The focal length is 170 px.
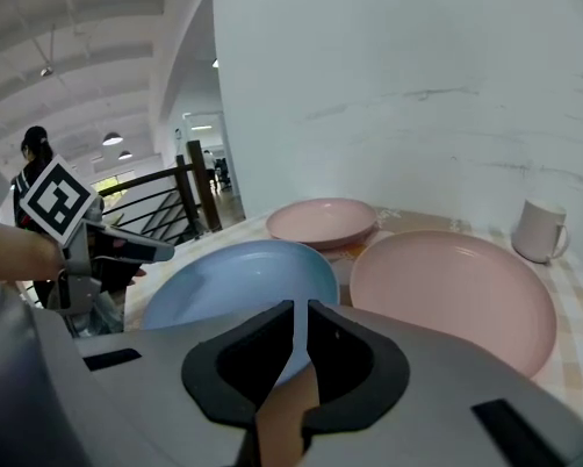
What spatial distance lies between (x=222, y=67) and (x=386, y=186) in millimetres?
1068

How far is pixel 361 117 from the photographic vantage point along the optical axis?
15.05 inches

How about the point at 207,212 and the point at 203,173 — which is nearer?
the point at 203,173

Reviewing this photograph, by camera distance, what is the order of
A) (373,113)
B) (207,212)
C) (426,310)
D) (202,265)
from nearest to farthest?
(426,310)
(202,265)
(373,113)
(207,212)

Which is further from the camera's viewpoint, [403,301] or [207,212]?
[207,212]

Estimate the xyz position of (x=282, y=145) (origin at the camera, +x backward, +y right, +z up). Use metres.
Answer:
(-0.631, -0.035, 0.341)

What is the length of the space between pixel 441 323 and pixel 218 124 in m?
5.114

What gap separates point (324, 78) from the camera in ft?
1.289

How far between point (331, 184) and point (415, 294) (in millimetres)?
428

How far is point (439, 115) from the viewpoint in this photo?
0.831 feet

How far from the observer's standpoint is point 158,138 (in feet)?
11.266

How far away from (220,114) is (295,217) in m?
4.784

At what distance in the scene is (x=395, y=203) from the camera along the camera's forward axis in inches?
16.34

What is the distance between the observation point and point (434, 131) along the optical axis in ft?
0.908

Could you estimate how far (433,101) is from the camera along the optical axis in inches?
9.73

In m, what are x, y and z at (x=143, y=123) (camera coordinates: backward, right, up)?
(-3.526, -4.231, 2.988)

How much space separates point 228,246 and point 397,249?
0.281 meters

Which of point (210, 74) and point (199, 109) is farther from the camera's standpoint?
point (199, 109)

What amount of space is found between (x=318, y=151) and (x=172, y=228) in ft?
9.228

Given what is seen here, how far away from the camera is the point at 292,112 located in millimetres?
530

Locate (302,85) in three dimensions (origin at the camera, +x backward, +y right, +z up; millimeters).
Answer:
(-453, 34, 477)

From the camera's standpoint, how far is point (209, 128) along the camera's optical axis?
3866mm

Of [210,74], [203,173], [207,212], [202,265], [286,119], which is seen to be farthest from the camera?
[210,74]
